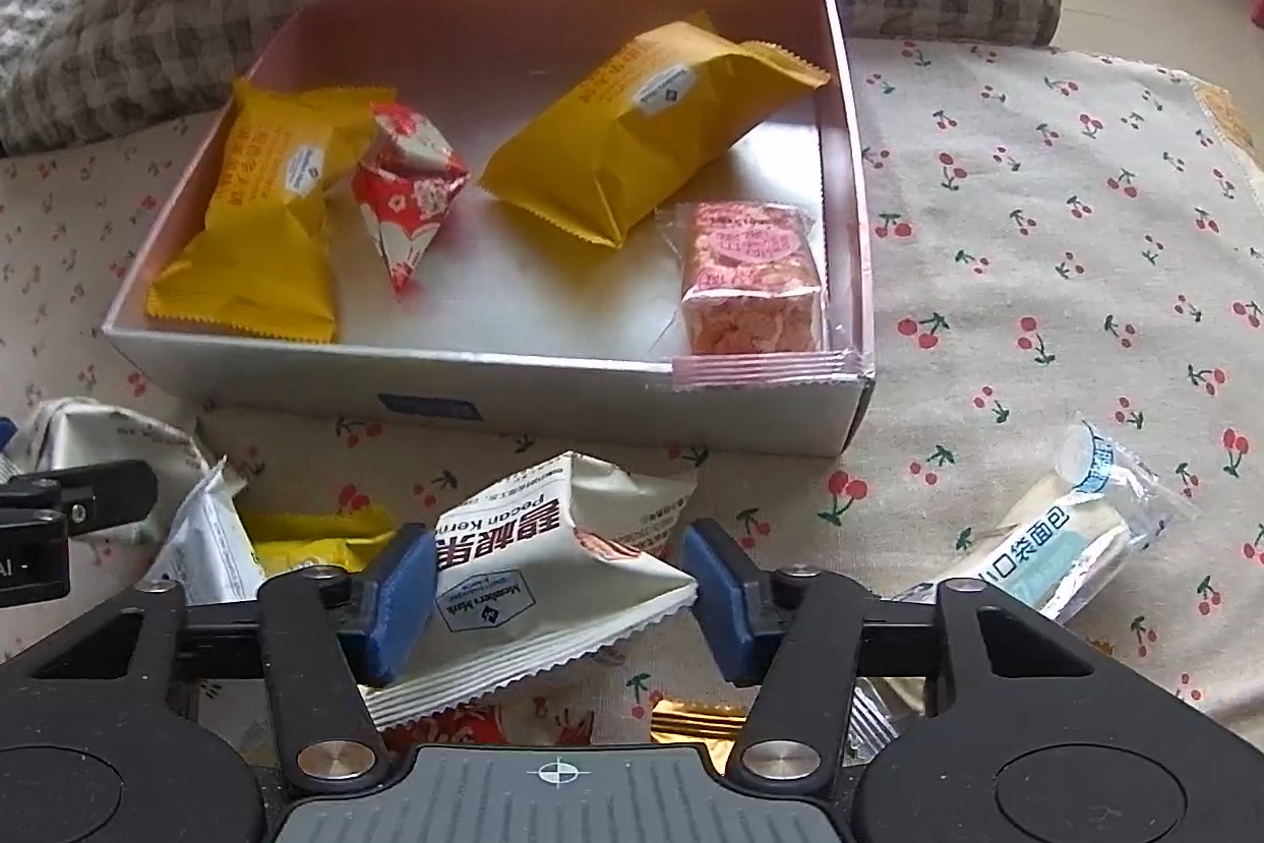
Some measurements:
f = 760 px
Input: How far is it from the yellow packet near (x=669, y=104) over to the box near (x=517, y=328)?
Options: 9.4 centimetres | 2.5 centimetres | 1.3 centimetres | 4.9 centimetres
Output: 9.4 centimetres
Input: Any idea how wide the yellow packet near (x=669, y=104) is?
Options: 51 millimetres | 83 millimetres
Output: 51 millimetres
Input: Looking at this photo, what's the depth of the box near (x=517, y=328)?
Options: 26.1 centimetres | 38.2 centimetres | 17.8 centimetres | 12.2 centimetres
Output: 26.1 centimetres
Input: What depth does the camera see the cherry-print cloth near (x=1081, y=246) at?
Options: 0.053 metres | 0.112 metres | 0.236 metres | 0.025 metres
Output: 0.236 metres
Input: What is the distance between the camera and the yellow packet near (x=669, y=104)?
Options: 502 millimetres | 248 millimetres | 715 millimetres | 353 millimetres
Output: 248 millimetres
